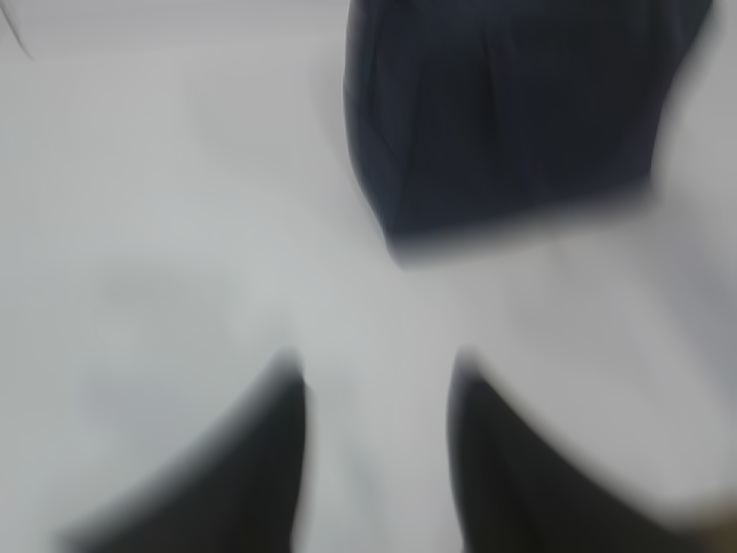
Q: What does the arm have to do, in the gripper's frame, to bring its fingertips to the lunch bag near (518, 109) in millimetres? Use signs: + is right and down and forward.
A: +88, -32, +256
